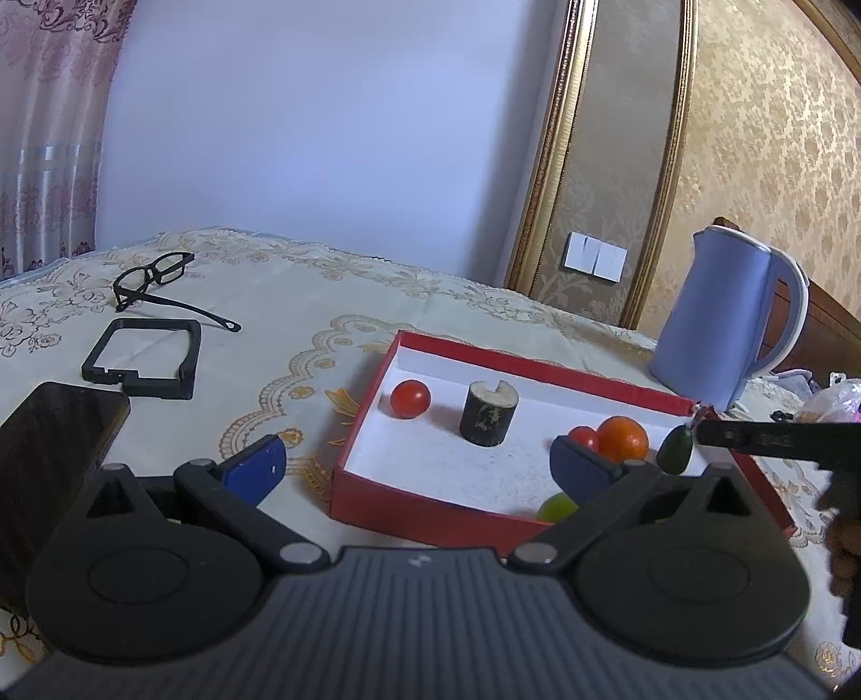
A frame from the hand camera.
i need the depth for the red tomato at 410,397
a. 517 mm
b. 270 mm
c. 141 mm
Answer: b. 270 mm
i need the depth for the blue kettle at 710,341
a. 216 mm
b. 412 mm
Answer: b. 412 mm
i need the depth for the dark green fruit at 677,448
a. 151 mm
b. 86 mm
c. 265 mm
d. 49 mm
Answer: c. 265 mm
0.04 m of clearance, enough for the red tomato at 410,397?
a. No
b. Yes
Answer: b. Yes
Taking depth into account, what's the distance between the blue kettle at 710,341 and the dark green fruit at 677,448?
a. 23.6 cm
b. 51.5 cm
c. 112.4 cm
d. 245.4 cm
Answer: a. 23.6 cm
